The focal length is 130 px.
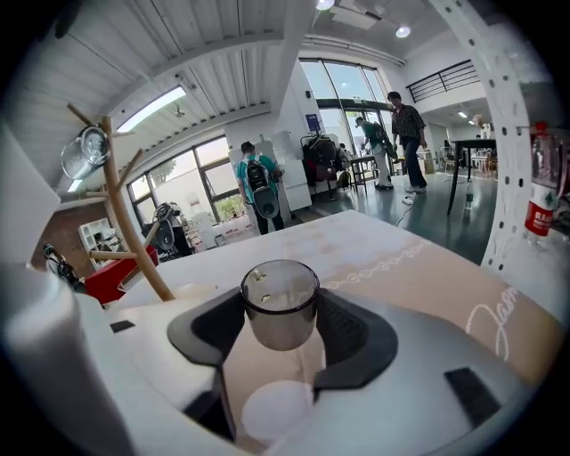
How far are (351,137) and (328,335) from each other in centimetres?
492.0

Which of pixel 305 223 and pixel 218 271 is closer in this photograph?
pixel 218 271

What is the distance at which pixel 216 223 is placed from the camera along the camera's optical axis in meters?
3.518

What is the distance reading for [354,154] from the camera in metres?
3.670

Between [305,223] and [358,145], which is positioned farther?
[358,145]

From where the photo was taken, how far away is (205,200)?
3.349 m

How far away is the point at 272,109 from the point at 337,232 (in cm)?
369.1

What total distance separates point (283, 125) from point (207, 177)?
7.777 feet

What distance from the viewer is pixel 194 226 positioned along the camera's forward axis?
9.445ft

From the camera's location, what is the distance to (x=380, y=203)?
1.964 m

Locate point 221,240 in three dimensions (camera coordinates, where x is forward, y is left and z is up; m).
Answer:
(3.166, 1.523, -0.361)

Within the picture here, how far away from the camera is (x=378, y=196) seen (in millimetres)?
2314

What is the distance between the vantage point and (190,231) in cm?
297.9

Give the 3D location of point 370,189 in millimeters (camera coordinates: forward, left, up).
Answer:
(2975, -2201, 906)

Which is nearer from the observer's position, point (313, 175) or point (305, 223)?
point (305, 223)

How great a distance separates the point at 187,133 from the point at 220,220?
7.969ft

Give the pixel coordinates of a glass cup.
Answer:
(280,312)

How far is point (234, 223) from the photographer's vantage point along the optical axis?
3.133m
